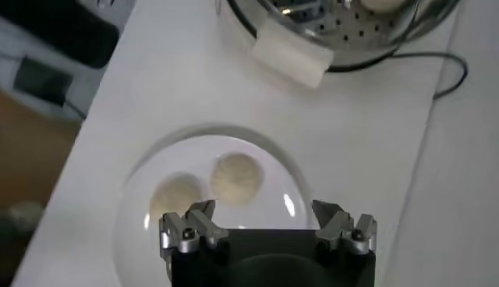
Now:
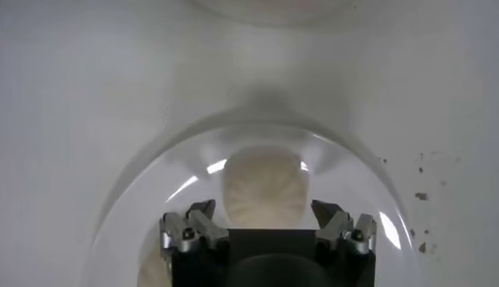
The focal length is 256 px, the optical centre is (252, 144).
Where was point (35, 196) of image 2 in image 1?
[110, 140]
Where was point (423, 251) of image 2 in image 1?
hidden
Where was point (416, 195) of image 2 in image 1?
hidden
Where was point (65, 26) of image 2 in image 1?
[157, 49]
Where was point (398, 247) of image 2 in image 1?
hidden
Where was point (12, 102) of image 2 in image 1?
[114, 83]
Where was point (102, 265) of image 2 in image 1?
[137, 191]
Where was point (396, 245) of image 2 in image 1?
hidden
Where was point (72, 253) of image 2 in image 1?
[120, 179]
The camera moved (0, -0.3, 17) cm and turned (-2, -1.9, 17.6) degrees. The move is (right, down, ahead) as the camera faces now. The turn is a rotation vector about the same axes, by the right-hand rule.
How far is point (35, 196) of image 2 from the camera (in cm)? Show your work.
Match in image 1: (110, 140)
Lens distortion: small
Without the rotation = (110, 140) rotated by (2, 1.9, -17.6) degrees = (125, 172)
Parallax in x = 125 - 35 = 90 px
Pixels from centre = 125 - 252 = -127 px
Depth = (focal length * move right - pixels from centre * move ahead) / parallax = (256 * 0 - (-127) * 17) / 90 = (0 - (-2159)) / 90 = 2159 / 90 = 24.0 cm
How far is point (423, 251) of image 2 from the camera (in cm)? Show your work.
Match in image 1: hidden, so can't triangulate
Depth by eye: about 27.3 cm
